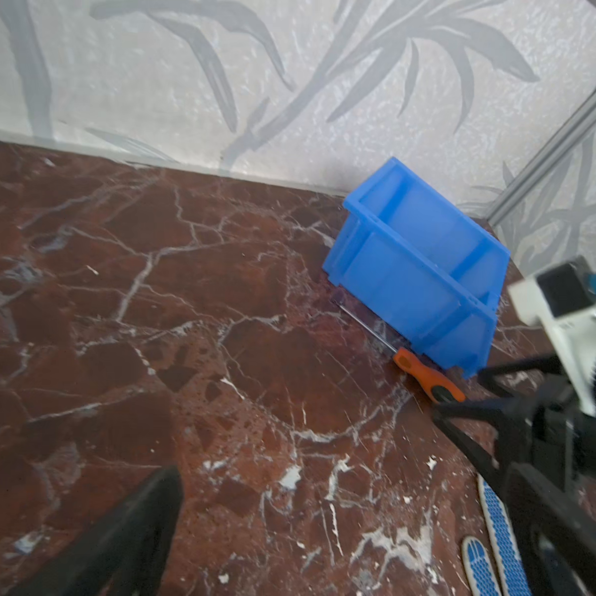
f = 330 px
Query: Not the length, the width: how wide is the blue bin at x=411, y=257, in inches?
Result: around 8.1 in
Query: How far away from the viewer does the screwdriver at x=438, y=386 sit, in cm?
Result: around 38.7 cm
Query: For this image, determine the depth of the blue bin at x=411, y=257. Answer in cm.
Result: around 36.0 cm
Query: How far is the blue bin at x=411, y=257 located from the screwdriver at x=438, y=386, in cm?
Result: around 14.3 cm
